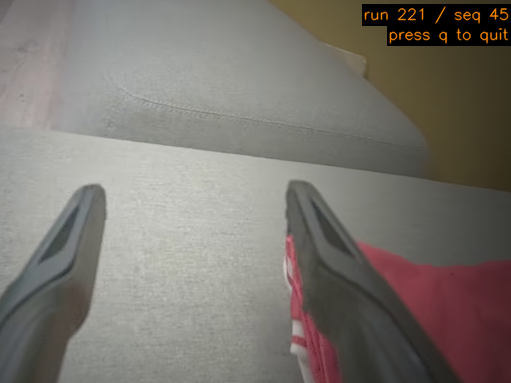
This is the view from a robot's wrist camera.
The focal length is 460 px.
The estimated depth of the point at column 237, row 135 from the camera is 0.611 metres.
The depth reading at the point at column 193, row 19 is 0.804 metres.
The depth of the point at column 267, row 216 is 0.345 metres.
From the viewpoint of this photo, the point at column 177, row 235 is 0.290 metres away.
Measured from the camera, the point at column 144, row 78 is 0.587 metres away.
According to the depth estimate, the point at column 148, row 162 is 0.366 metres from the camera.
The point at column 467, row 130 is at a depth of 0.783 metres.
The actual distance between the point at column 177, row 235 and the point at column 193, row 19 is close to 0.620 metres.
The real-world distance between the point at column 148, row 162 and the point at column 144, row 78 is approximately 0.261 metres.
